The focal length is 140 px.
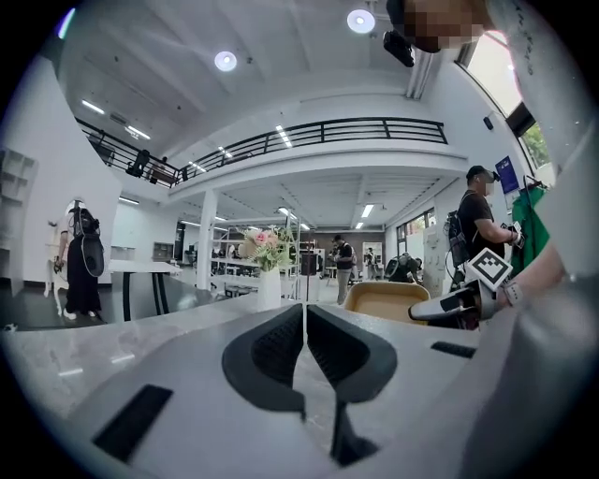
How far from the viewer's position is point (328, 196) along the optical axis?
12.197 feet

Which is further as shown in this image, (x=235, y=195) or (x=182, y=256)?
(x=182, y=256)

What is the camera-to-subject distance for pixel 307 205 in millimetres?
4356

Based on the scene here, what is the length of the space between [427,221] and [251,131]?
6.377 meters

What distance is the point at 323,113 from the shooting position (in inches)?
107.07

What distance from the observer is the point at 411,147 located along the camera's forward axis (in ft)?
5.473

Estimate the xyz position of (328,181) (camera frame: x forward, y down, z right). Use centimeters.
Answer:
(294.0, -120.8, 59.8)

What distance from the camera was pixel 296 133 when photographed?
8.499 feet

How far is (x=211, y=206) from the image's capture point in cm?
286.5

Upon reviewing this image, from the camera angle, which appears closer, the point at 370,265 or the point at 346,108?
the point at 346,108

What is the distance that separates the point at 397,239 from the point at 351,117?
14.404 feet

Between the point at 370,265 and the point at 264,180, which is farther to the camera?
the point at 370,265

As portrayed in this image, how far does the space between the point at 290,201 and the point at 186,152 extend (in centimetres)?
527.4

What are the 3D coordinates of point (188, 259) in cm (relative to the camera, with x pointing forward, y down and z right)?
(510.8, 101.2, -486.7)

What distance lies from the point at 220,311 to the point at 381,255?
5.631 m

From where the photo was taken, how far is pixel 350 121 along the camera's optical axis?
2.258 m

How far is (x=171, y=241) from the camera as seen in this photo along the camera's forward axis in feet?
14.028
